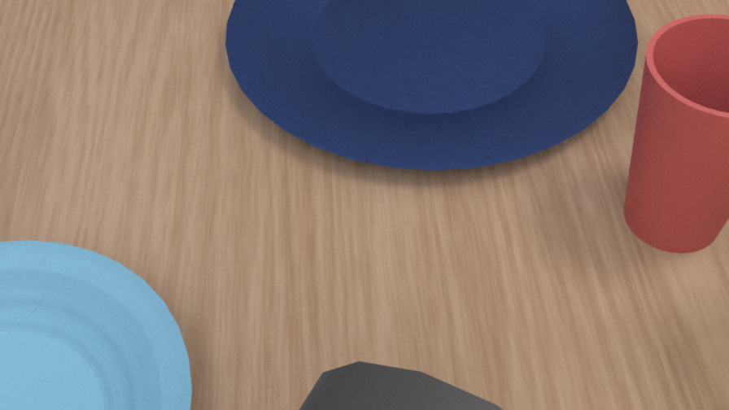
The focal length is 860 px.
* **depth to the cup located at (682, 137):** 0.382 metres
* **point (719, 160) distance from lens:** 0.383 metres
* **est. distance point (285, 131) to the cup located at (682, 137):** 0.231 metres
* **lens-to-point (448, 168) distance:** 0.472 metres
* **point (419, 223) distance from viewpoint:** 0.465 metres
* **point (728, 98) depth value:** 0.428 metres
